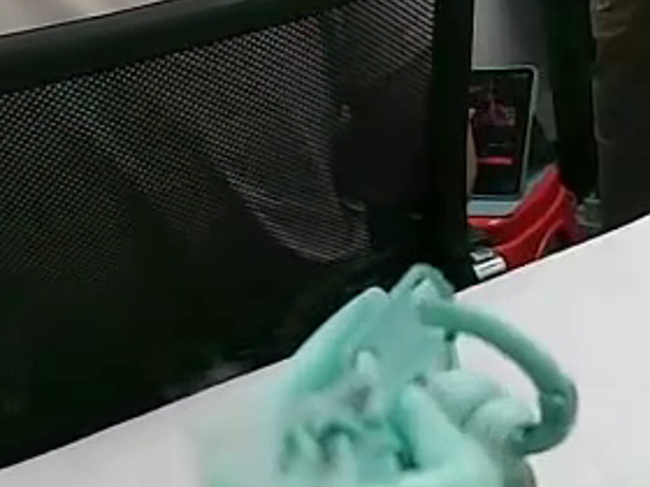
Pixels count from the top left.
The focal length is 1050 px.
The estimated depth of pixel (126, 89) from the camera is 66.4 centimetres.
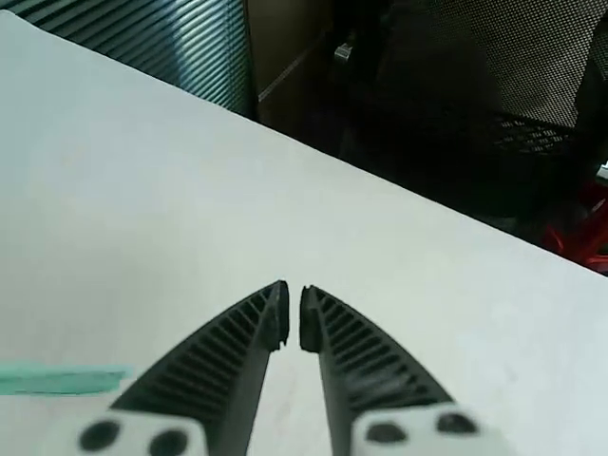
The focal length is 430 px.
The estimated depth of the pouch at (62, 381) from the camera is 32.2 centimetres.
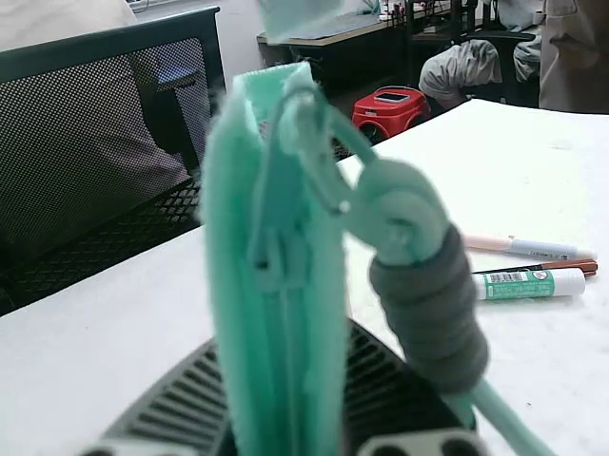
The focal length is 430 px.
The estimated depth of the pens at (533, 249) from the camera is 35.6 centimetres.
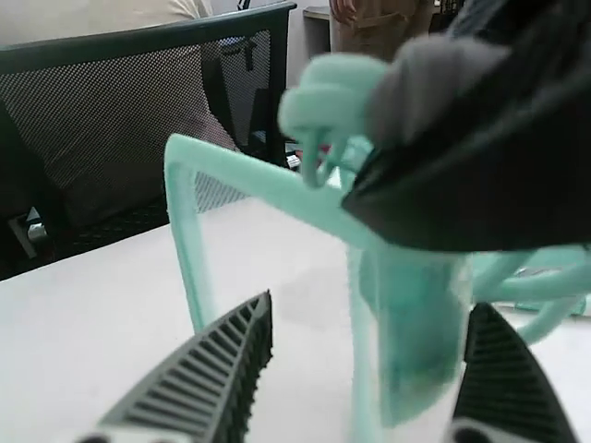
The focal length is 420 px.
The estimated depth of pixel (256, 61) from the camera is 70.1 centimetres.
